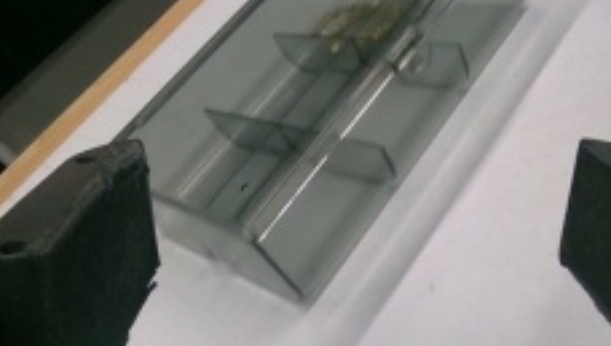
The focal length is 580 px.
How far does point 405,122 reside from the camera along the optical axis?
0.23 meters

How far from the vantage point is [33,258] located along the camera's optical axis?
0.232 feet

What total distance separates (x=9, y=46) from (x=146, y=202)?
1674mm

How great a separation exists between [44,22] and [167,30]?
125.7 centimetres

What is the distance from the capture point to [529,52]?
257 millimetres

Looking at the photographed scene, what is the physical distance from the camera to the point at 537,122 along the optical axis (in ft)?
0.74

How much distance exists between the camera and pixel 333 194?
0.21 metres

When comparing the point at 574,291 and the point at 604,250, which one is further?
the point at 574,291

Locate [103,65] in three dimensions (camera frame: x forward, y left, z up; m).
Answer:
(1.754, 0.589, 0.310)

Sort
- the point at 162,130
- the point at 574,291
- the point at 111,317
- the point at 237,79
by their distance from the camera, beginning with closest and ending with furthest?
the point at 111,317, the point at 574,291, the point at 162,130, the point at 237,79

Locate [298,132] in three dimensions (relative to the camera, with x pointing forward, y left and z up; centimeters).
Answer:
(26.5, 0.3, 1.8)

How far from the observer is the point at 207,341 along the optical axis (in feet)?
0.75

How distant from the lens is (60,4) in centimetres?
164.3

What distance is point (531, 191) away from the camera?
0.20 meters

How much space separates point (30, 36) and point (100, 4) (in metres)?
0.22

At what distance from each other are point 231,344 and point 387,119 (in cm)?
10.4

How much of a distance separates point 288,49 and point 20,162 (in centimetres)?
28.8

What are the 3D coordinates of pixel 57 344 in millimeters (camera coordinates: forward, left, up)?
(74, 32, -22)

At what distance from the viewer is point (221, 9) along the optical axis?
1.507 feet

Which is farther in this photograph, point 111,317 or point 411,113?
point 411,113

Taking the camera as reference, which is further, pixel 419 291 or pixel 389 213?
pixel 389 213

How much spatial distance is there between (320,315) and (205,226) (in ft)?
0.17

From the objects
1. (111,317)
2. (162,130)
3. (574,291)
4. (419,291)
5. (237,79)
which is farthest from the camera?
(237,79)
